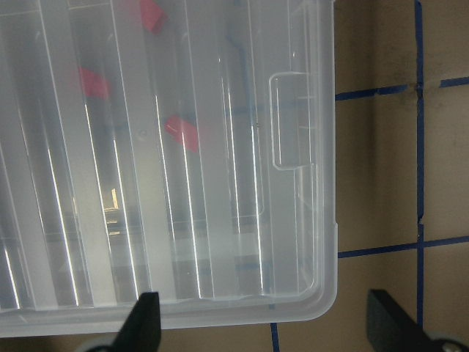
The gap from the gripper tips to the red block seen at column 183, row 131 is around 26.0 centimeters.
